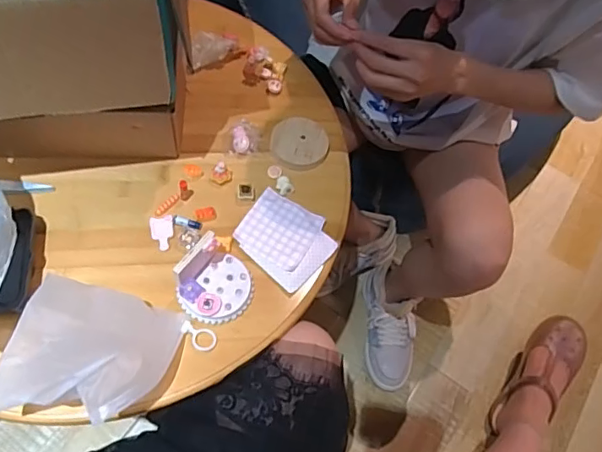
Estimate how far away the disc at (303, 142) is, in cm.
62.6
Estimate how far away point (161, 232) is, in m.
0.560
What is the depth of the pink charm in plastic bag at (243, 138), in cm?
62.8
